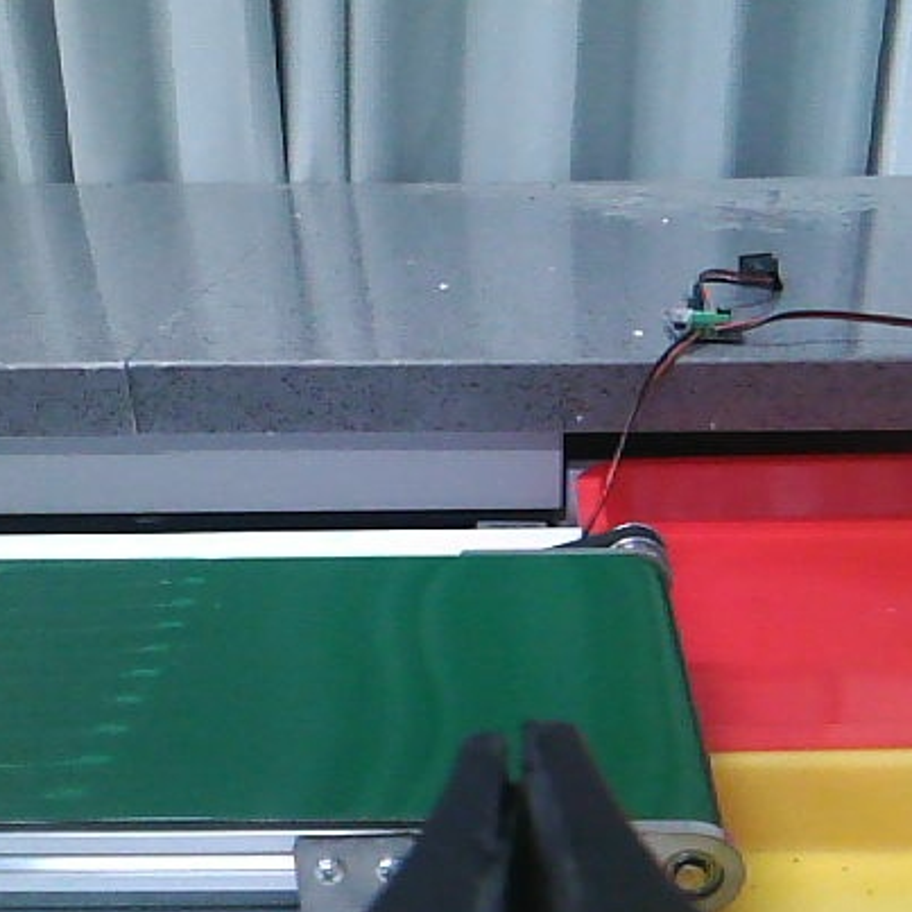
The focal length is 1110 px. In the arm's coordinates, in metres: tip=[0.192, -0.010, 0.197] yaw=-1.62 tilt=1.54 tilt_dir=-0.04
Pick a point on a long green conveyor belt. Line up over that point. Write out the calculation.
Long green conveyor belt: pixel (225, 686)
Going straight down, the gripper lands: below the picture
Offset right in the picture ≈ -0.098 m
Offset up in the picture ≈ 0.203 m
Picture right, in the arm's axes = (cos(yaw), sin(yaw)) = (cos(-1.62), sin(-1.62)) = (-0.049, -0.999)
Picture up, in the arm's axes = (-sin(yaw), cos(yaw)) = (0.999, -0.049)
Move = offset right * picture right + offset up * picture up = -0.098 * (-0.049, -0.999) + 0.203 * (0.999, -0.049) = (0.208, 0.088) m
New position = tip + move = (0.192, -0.010) + (0.208, 0.088) = (0.400, 0.078) m
Length of the move = sqrt(0.208^2 + 0.088^2) = 0.226 m
Lined up before moving (within 0.02 m)? 0.226 >= 0.02, so no
